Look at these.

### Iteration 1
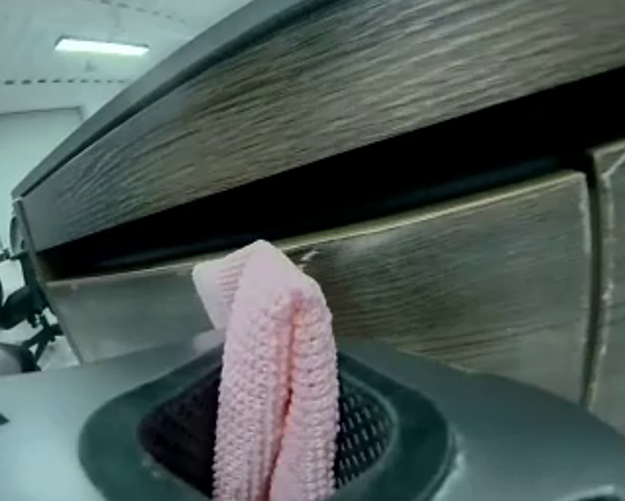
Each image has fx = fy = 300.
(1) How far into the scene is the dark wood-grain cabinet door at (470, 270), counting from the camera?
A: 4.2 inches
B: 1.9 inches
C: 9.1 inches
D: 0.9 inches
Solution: A
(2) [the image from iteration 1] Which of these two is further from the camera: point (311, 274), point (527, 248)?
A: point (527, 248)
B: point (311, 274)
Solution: B

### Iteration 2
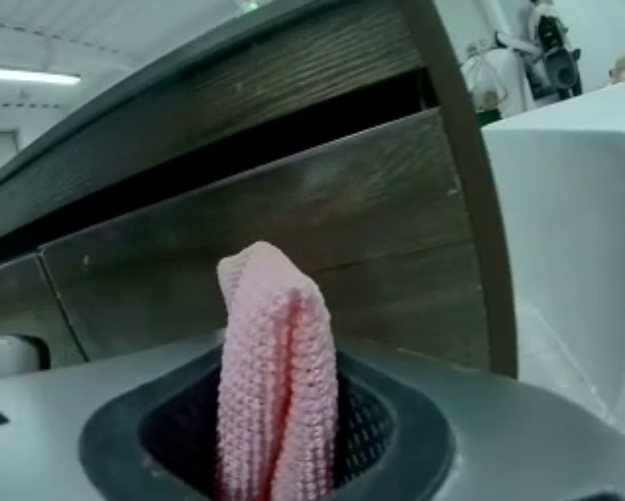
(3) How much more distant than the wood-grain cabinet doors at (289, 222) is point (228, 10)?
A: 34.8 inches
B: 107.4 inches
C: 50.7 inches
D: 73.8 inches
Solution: B
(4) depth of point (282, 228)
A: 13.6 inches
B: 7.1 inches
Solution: B
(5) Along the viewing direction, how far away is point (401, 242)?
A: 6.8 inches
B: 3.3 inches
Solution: A
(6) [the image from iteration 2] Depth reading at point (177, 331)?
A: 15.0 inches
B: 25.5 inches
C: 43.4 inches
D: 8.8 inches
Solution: D
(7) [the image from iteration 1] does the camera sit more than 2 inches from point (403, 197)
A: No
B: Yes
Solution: B
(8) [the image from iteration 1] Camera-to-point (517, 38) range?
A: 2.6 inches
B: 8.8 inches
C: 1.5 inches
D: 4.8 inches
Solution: A
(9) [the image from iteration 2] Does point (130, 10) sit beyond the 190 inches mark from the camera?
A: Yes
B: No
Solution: B
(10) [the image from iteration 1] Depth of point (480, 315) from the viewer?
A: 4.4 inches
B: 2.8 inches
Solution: A
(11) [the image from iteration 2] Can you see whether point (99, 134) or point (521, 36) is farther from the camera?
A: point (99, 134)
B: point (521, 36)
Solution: B
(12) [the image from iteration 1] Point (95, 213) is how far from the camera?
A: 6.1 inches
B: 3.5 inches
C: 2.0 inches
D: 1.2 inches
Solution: A
